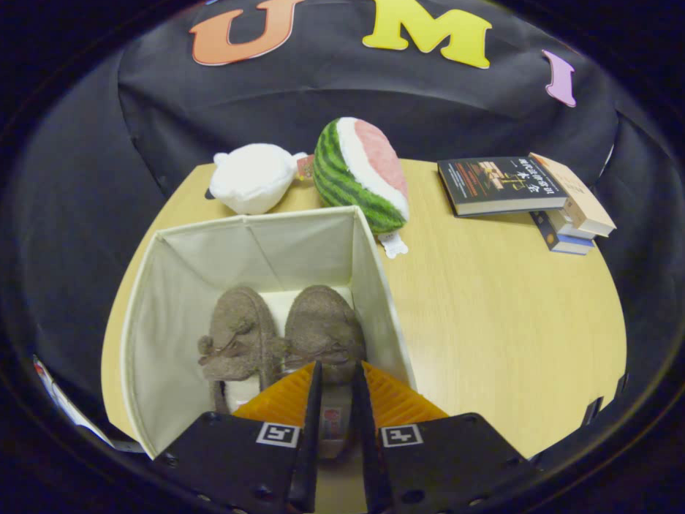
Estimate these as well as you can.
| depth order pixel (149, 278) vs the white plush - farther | The white plush. |
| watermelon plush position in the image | (361, 173) |
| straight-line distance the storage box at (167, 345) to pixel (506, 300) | 45.4 cm. |
